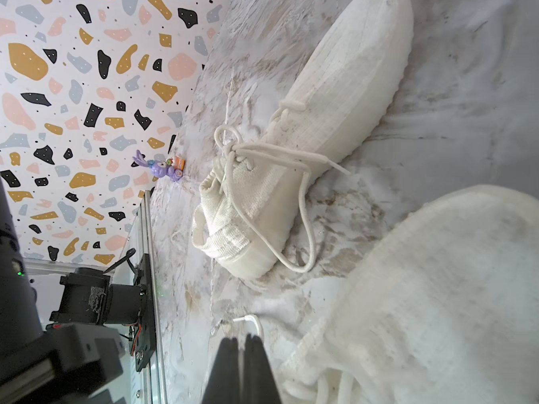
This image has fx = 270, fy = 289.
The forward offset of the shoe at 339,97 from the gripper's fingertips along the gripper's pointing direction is 0.128 m.
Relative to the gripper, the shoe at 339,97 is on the right.
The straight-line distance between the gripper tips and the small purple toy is 0.443 m.
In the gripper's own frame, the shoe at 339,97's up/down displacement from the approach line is 0.064 m up.
